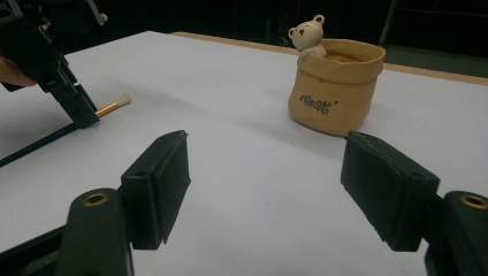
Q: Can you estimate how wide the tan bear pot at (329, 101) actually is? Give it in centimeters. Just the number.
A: 7.1
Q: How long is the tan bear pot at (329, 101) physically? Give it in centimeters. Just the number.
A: 10.1
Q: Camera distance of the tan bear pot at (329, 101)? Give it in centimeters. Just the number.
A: 23.2
